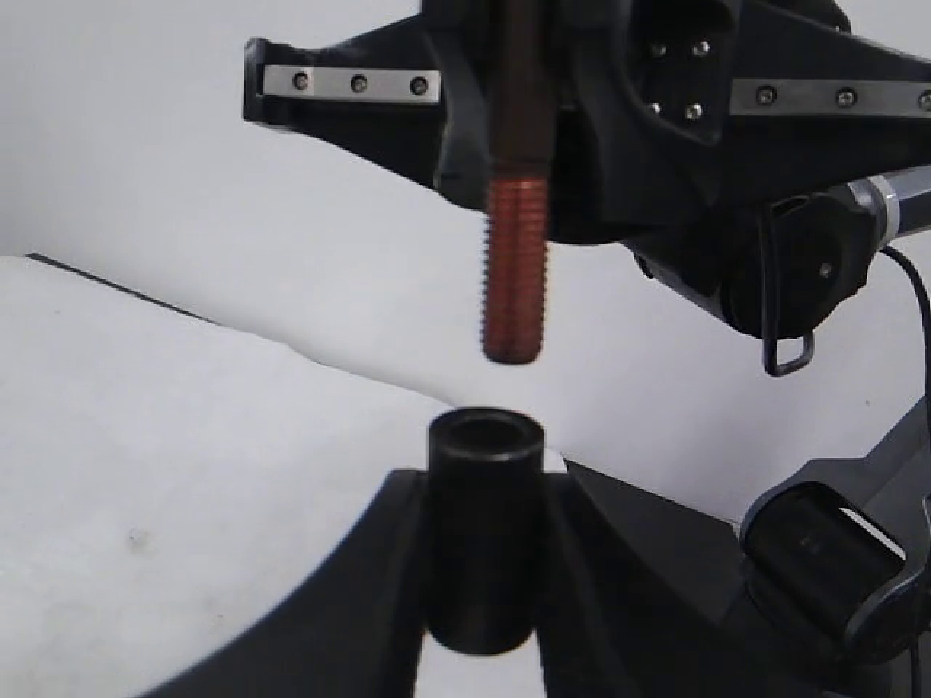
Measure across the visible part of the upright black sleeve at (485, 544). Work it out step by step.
True span ~ 3.5 cm
Endpoints: (485, 407), (485, 655)
Span in pixels = 655 - 407 = 248 px
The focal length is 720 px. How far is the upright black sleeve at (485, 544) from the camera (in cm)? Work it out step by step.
Distance from the camera = focal length * true span / span in pixels = 720 * 3.5 / 248 = 10.2 cm
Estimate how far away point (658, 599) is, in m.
0.078
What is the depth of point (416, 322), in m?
0.718
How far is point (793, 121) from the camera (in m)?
0.150
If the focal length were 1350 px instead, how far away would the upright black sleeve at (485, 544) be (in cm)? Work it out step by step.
Distance from the camera = focal length * true span / span in pixels = 1350 * 3.5 / 248 = 19.1 cm
